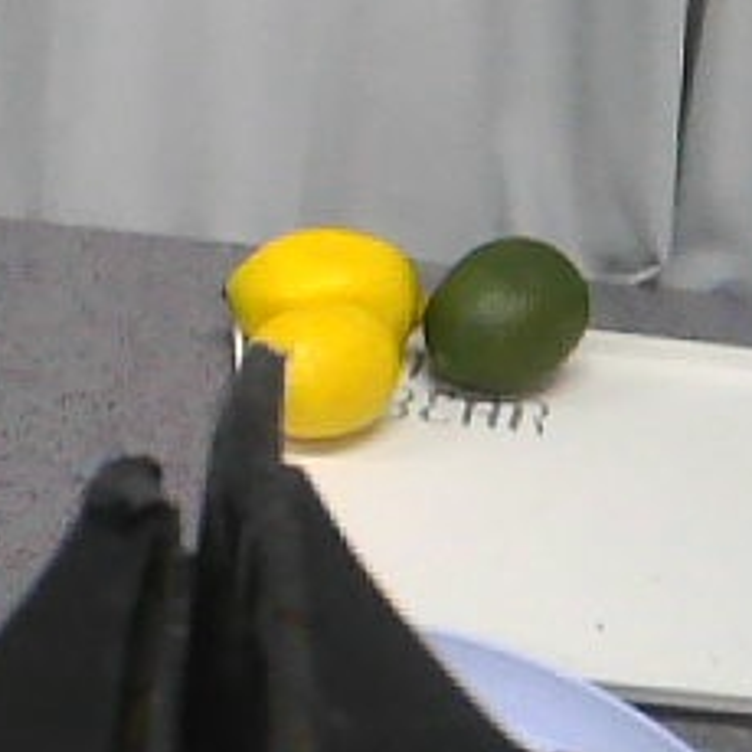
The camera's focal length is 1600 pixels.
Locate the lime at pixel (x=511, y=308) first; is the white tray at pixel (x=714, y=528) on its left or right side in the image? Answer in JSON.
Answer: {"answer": "right"}
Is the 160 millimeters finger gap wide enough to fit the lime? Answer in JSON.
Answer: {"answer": true}
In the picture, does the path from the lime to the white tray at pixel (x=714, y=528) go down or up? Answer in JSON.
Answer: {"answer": "down"}
